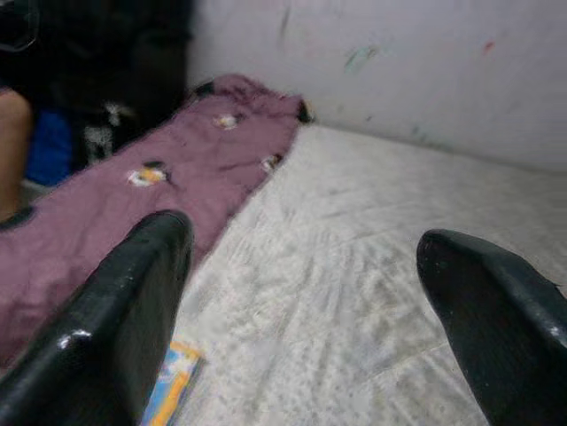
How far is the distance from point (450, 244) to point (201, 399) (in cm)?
44.1

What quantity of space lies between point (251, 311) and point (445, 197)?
704mm

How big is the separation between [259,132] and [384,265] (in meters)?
0.64

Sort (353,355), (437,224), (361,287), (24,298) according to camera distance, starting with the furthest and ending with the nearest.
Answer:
(437,224) → (361,287) → (353,355) → (24,298)

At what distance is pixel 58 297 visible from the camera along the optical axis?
1.494 feet

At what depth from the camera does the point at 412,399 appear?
475 mm

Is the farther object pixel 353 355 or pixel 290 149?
pixel 290 149

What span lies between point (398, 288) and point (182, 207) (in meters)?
0.46

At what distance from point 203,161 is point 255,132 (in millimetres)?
281

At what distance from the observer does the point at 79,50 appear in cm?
109.9

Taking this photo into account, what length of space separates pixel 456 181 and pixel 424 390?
809mm

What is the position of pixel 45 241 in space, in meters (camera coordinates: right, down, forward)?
(-0.410, 0.048, 0.612)

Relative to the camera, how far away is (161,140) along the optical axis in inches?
40.83

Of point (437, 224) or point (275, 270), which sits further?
point (437, 224)

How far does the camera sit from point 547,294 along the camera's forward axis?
6.3 cm

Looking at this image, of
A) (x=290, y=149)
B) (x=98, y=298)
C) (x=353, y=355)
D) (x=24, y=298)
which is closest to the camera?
(x=98, y=298)

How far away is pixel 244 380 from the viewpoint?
469 millimetres

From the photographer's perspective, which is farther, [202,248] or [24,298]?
[202,248]

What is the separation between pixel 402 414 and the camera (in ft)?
1.50

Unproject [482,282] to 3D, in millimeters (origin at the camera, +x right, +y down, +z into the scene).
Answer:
(40, 14, 73)

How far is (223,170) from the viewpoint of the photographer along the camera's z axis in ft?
3.01

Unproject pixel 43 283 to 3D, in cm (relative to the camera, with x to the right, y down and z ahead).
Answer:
(-30.5, 8.8, 45.2)

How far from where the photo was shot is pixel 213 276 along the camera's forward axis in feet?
2.06
